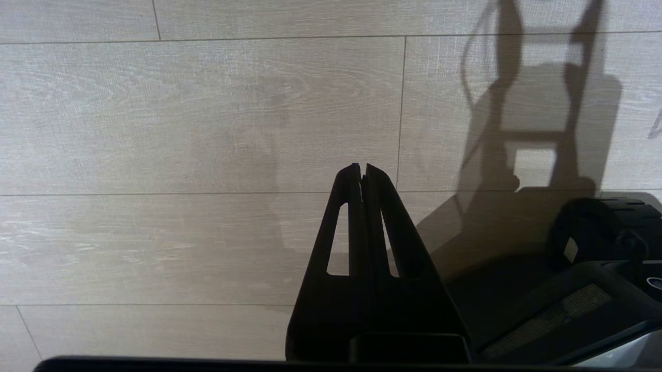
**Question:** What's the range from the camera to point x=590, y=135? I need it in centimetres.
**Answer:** about 42.8 cm

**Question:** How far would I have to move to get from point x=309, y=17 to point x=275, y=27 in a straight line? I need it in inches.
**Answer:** about 1.6 in

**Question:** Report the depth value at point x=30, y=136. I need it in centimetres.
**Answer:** about 44.6 cm

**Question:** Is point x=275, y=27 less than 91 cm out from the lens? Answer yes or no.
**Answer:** yes

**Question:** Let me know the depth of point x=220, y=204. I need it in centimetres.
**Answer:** about 47.7 cm

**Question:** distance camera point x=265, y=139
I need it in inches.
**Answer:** about 17.3 in

